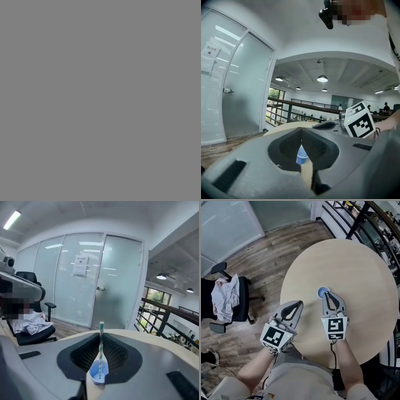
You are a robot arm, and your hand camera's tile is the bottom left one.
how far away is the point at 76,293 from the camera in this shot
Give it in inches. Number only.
62.4
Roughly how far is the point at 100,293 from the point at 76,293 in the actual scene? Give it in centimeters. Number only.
58.2
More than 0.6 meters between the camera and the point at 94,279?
yes
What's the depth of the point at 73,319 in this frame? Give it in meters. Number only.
1.736
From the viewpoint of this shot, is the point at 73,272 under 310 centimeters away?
yes
